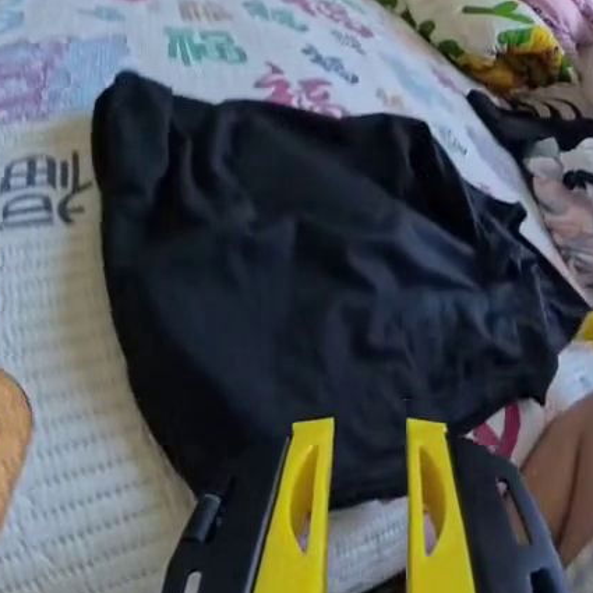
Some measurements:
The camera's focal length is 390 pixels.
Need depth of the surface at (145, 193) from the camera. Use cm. approximately 24.0 cm
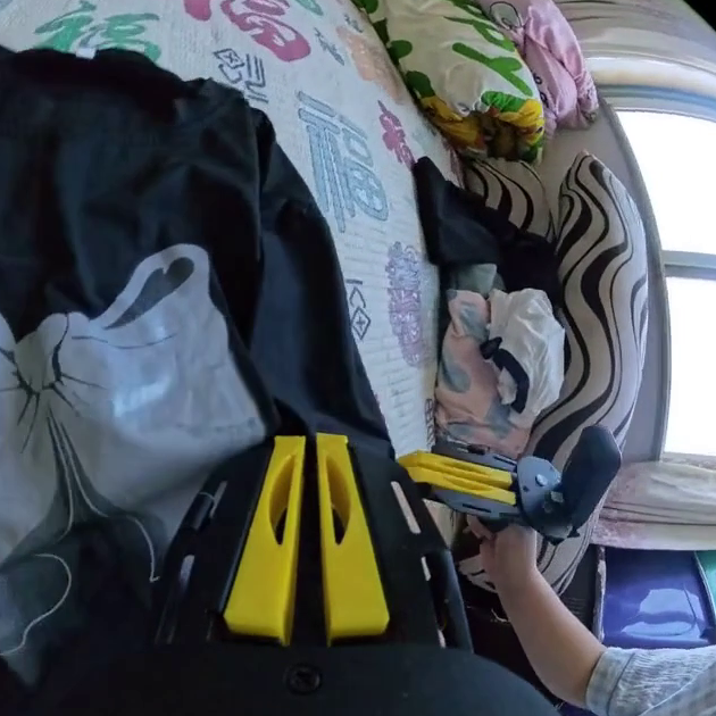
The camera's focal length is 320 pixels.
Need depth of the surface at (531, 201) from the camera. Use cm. approximately 75.8 cm
